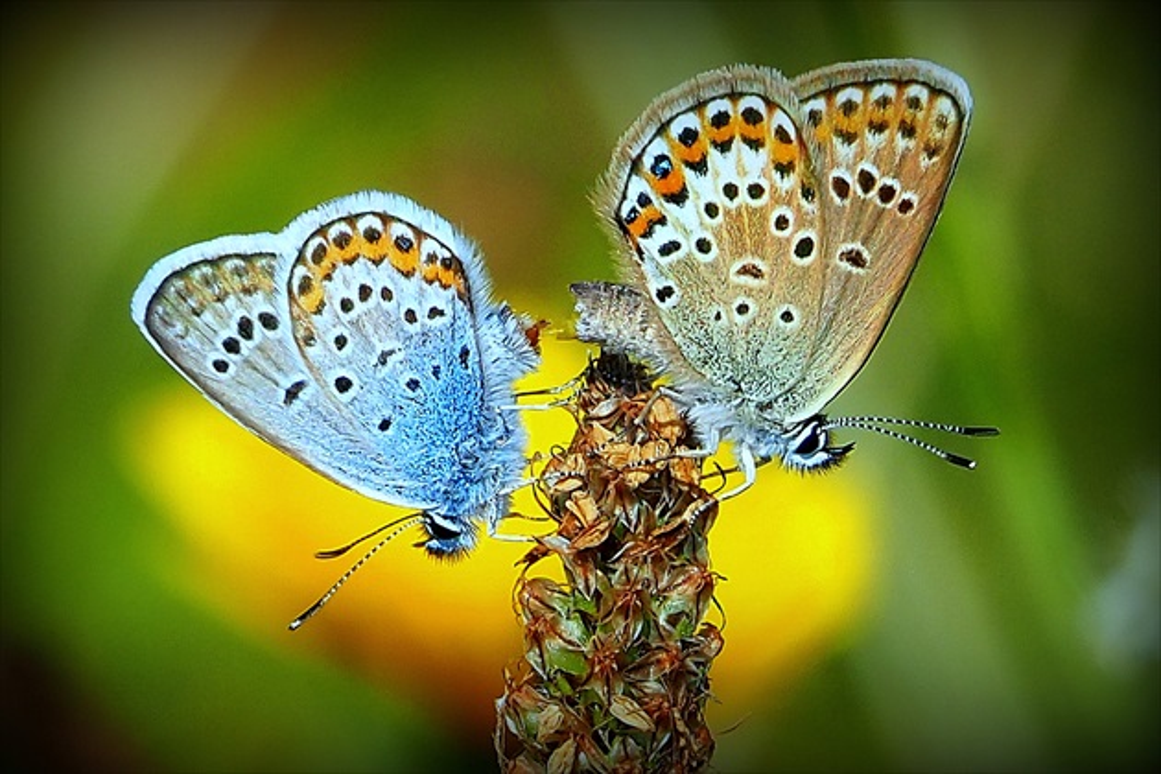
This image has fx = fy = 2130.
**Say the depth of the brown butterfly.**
0.081 meters

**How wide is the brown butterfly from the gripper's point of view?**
0.015 meters

